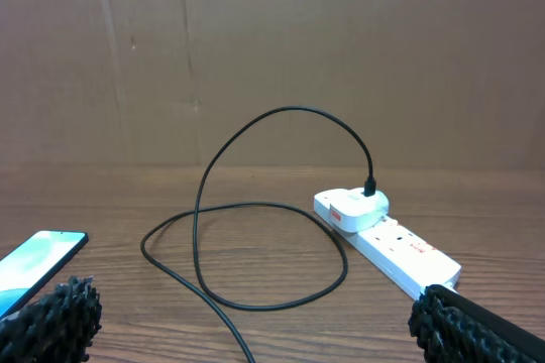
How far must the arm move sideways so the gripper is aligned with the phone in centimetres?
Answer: 27.4 centimeters left
